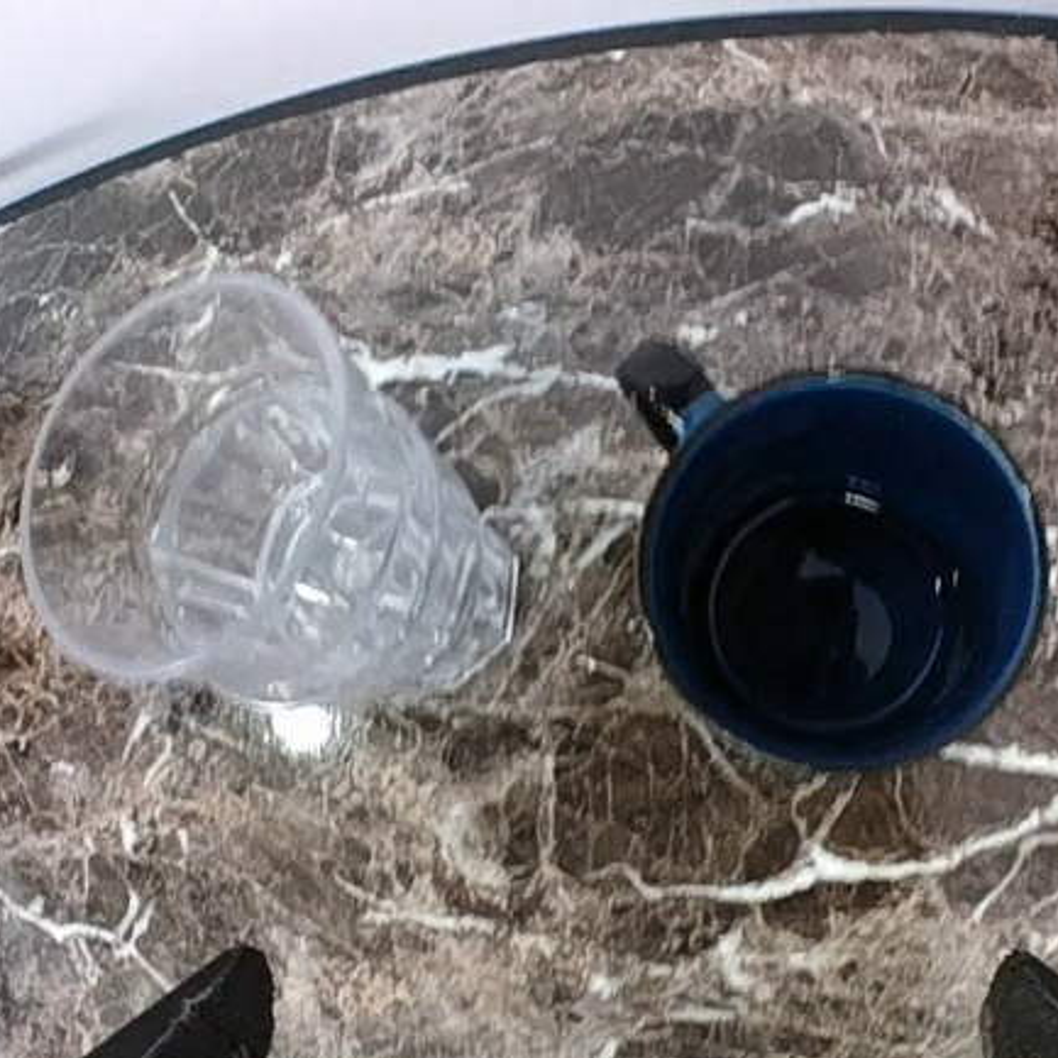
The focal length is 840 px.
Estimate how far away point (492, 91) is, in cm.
31.1
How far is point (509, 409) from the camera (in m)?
0.28
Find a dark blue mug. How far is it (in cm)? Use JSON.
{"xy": [841, 550], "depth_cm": 25.1}
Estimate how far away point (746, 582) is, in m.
0.26
